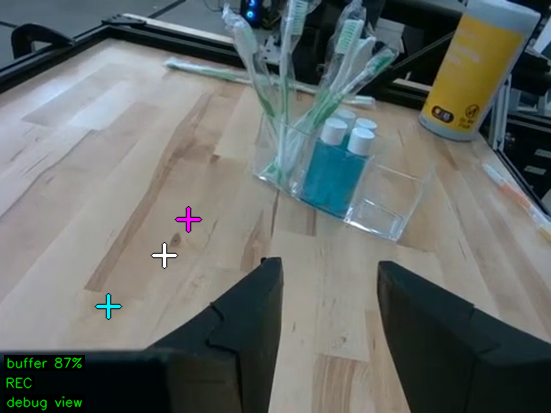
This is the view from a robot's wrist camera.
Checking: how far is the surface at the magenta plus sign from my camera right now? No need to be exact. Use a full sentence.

Seen from the camera, the surface at the magenta plus sign lies at a depth of 31 centimetres.

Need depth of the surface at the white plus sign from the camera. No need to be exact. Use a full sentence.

The range from the camera to the surface at the white plus sign is 28 centimetres.

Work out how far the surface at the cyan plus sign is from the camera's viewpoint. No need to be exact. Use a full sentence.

The distance from the camera to the surface at the cyan plus sign is 25 centimetres.

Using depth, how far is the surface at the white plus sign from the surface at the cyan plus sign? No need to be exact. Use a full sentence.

The surface at the white plus sign and the surface at the cyan plus sign sit about 5 centimetres from each other.

